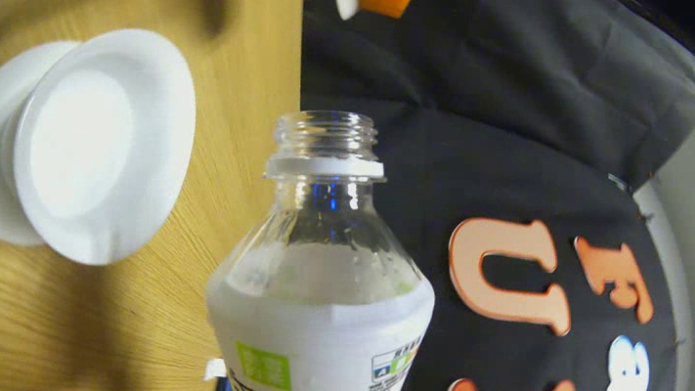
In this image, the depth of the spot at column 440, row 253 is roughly 562 mm.
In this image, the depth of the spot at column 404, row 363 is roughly 67 mm.
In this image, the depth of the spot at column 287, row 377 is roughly 57 mm.
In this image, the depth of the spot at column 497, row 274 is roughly 526 mm.
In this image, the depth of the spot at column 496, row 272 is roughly 530 mm.
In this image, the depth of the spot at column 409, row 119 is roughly 752 mm.
